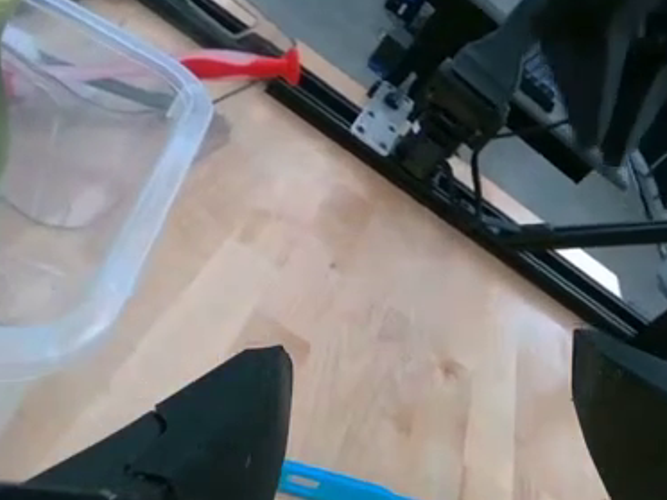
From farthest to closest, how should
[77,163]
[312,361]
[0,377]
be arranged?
[312,361] > [77,163] > [0,377]

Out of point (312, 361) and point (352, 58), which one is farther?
point (352, 58)

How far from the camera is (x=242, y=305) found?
1.352 feet

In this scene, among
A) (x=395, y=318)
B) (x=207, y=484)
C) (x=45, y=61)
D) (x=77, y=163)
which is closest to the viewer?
(x=207, y=484)

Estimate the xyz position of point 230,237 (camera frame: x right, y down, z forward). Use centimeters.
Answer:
(-7.8, -1.0, 45.3)

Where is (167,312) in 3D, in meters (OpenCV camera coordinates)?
(-0.104, 0.040, 0.375)

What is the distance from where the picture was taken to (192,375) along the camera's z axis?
35.4 centimetres

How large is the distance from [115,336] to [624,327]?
0.588 metres

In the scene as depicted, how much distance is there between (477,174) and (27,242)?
1.560ft

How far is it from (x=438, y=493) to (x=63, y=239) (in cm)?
29.5

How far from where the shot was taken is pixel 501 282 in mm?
627

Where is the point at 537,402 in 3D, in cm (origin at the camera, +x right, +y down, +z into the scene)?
(18.6, 13.9, 51.6)

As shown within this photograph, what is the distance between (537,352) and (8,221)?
0.468 meters

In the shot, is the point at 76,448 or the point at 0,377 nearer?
the point at 0,377

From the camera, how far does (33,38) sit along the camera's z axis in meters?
0.277

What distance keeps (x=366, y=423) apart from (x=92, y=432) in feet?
0.578

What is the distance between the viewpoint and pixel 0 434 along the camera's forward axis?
280 mm

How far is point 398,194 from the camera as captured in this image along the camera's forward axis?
2.086 feet

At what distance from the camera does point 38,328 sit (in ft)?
0.522

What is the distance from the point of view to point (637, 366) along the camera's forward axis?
0.277 ft

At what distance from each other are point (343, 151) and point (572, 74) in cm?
37.6

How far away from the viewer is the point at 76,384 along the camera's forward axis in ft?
1.031

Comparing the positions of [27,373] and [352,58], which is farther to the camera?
[352,58]
